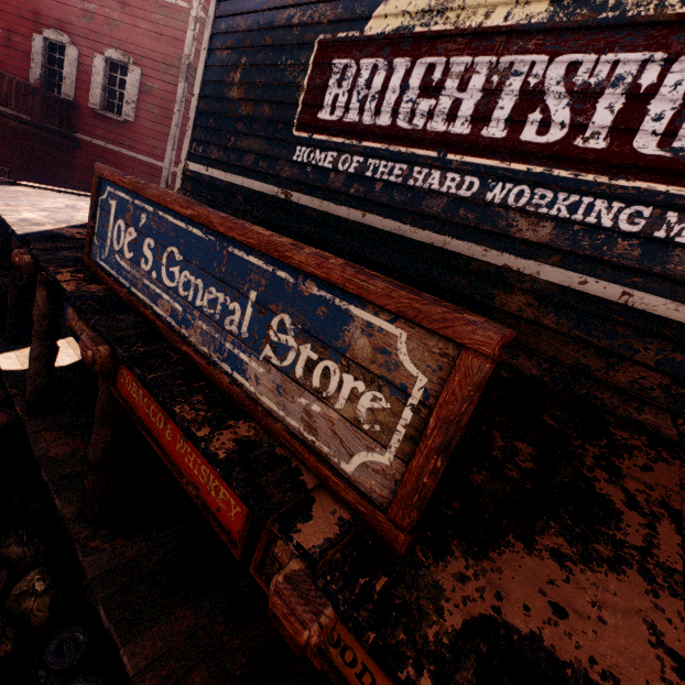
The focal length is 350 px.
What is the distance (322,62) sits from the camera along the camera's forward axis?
4.01 metres

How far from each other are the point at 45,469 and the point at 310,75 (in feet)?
18.9

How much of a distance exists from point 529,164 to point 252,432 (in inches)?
113

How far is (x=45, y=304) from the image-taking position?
4.77m

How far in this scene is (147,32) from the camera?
31.2 ft

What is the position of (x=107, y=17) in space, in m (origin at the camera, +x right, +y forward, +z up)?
(-6.47, 9.58, 8.95)

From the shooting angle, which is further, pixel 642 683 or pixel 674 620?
pixel 674 620

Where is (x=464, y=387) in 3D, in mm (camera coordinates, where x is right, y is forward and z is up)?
(390, 1137, -143)

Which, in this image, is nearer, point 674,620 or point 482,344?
point 482,344

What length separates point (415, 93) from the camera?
336 cm

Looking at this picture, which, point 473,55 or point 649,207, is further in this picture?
point 473,55

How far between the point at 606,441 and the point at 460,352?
172 cm

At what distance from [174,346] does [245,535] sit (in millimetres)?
1201

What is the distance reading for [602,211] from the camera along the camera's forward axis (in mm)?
2524

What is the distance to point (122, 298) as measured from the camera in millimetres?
2689

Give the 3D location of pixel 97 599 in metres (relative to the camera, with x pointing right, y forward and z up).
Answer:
(-2.29, 3.29, -2.41)

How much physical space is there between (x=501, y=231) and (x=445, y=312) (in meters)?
2.17

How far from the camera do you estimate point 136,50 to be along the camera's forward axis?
9.67 m

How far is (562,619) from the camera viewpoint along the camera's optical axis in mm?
1196

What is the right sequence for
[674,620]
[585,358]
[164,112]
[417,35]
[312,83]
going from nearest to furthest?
1. [674,620]
2. [585,358]
3. [417,35]
4. [312,83]
5. [164,112]

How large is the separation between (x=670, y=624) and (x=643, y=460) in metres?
1.06

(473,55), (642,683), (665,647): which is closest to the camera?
(642,683)

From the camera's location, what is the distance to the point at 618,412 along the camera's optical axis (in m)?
2.50
